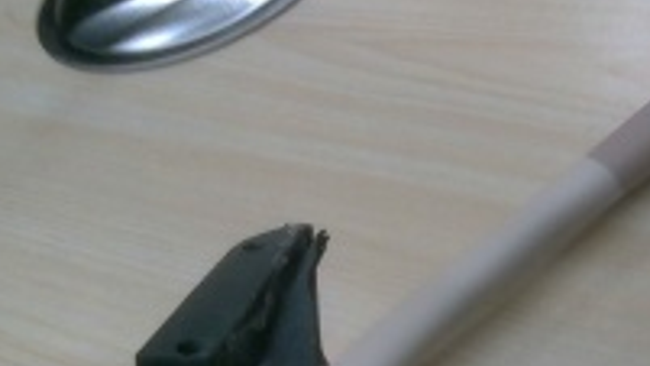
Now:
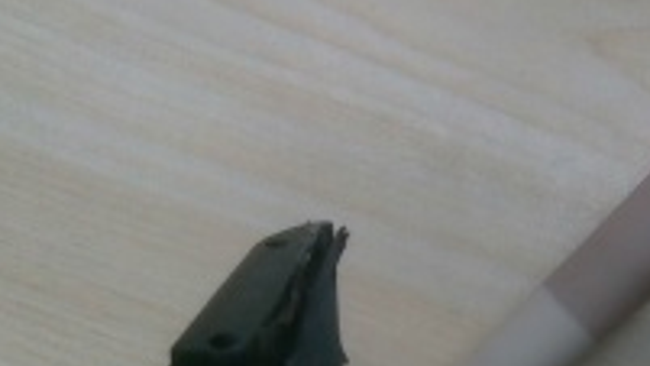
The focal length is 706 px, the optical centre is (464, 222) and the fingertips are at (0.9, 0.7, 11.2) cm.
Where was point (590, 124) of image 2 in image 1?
[612, 105]
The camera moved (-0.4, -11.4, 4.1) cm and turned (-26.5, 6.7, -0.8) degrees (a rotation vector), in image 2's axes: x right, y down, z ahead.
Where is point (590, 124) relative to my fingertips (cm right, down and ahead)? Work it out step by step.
Match in image 1: (612, 105)
Lens distortion: small
Corrected for the turn = (612, 105) rotated by (26.5, -6.7, 0.8) degrees = (553, -280)
Parallax in y = -280 - 124 = -404 px
Pixels from centre = -280 - 222 = -502 px
Depth = (focal length * move down - pixels from centre * move ahead) / parallax = (706 * (-11.4) - (-502) * 4.1) / (-404) = (-8048.4 - (-2058.2)) / (-404) = -5990.2 / (-404) = 14.8 cm
Right of the camera = (x - centre x) * depth / focal length = (590 - 464) * 14.8 / 706 = 2.6 cm
Down from the camera = (y - centre y) * depth / focal length = (124 - 222) * 14.8 / 706 = -2.1 cm
From the fingertips = (right, down, depth) - fingertips = (2.6, -2.1, 14.8) - (0.9, 0.7, 11.2) = (1.7, -2.8, 3.6) cm
Is that point where the fingertips would close? no
